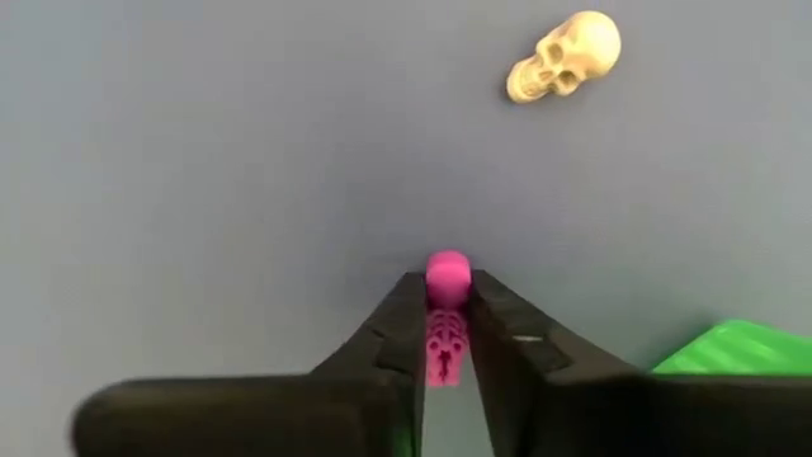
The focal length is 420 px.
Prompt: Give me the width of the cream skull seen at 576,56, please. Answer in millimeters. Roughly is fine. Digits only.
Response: 12

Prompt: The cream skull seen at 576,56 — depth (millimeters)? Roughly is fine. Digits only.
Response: 87

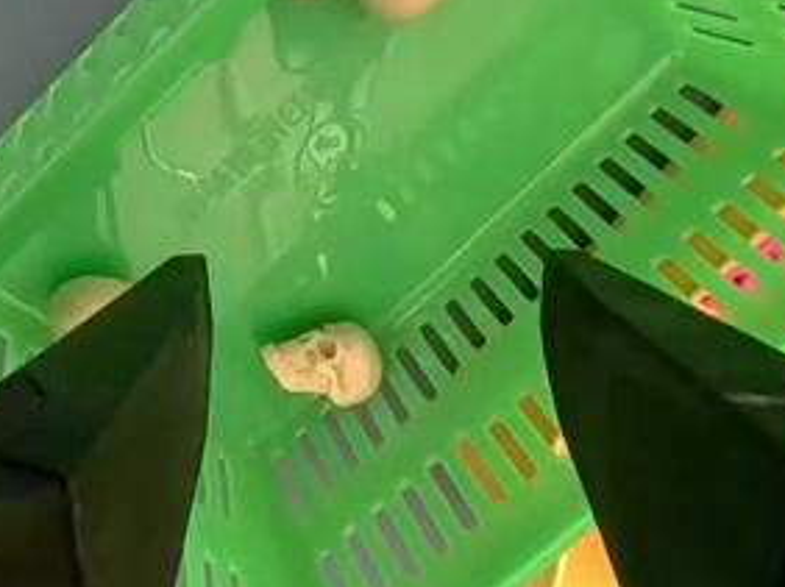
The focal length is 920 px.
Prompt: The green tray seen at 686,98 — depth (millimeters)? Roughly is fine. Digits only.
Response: 177

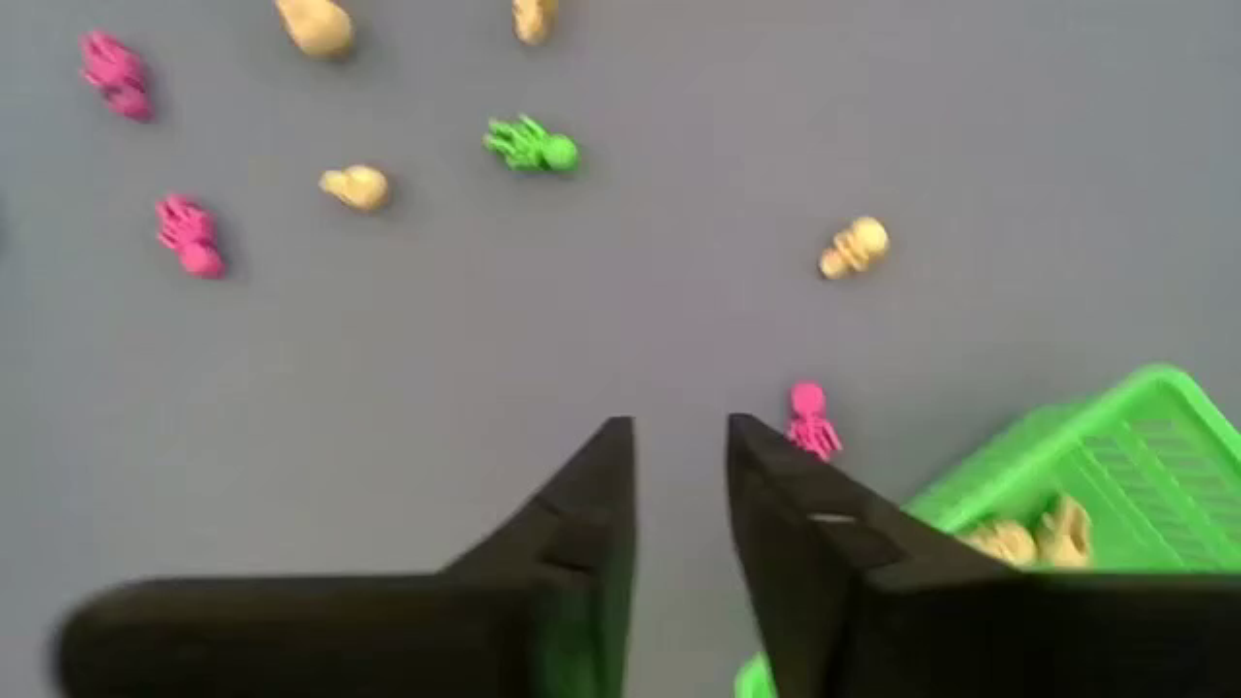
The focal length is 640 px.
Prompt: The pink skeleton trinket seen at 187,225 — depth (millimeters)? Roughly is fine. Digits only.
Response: 247

